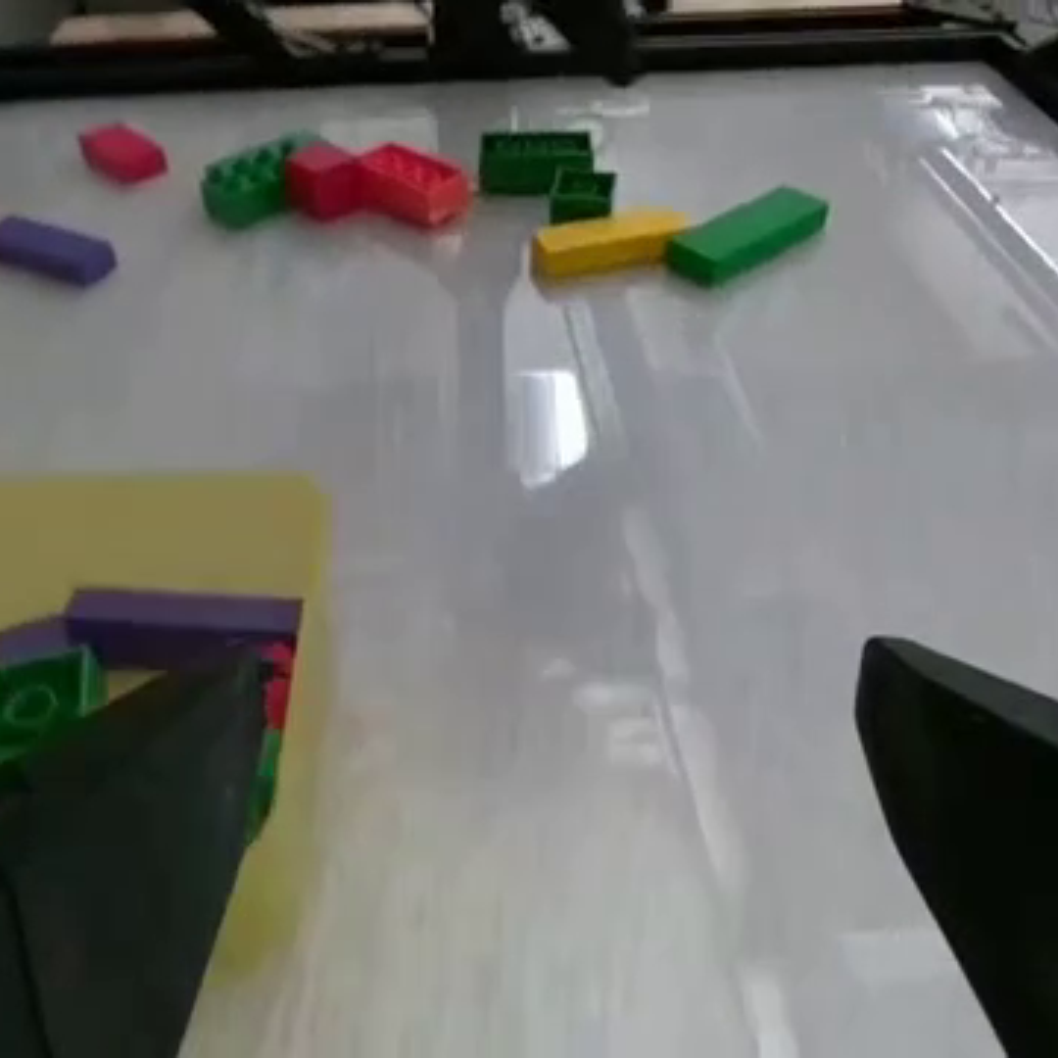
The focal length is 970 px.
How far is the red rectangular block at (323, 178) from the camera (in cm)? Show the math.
Actual size ≈ 4.5 cm
Endpoints: (323, 142), (323, 218)
Size in the image = 218 - 142 = 76 px
Depth = focal length · actual size / size in the image = 970 · 4.5 / 76 = 57.4 cm
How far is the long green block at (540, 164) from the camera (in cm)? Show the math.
Actual size ≈ 6.3 cm
Endpoints: (480, 164), (592, 164)
Size in the image = 592 - 480 = 112 px
Depth = focal length · actual size / size in the image = 970 · 6.3 / 112 = 54.6 cm
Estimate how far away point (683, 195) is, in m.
0.555
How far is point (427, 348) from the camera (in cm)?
45.5
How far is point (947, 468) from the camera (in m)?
0.384
